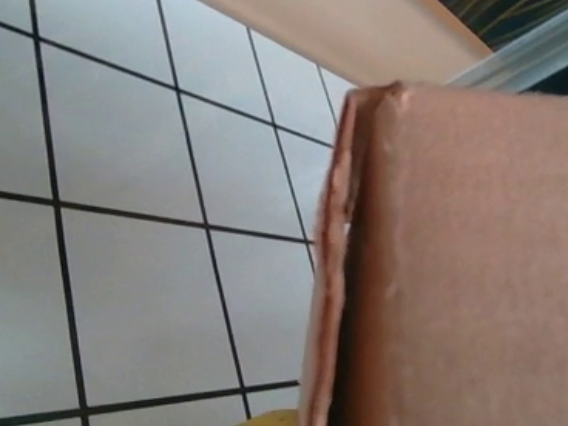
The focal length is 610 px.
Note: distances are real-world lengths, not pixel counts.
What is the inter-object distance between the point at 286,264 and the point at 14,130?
0.637 ft

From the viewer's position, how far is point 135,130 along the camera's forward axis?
36.3cm

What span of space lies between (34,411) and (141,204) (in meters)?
0.128

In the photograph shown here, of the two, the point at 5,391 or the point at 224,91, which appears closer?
the point at 5,391

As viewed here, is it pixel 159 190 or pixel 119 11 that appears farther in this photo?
pixel 119 11

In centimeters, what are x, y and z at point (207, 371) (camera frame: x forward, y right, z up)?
(32.6, -4.1, -8.4)

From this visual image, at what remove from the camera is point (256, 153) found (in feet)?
1.478

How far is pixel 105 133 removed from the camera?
0.343m

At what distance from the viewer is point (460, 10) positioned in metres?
0.627

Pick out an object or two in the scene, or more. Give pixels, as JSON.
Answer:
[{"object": "card", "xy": [550, 343]}]

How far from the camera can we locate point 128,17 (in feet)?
1.321

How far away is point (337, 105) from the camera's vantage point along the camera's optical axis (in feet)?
1.936

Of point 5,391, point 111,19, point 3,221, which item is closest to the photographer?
point 5,391

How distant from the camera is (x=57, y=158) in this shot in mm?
311

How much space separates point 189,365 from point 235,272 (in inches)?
2.96

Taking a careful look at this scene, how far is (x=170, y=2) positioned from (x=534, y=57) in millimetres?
457

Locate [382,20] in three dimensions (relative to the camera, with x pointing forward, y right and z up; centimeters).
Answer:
(61.2, 9.9, 19.3)

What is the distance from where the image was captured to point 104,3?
39.0cm
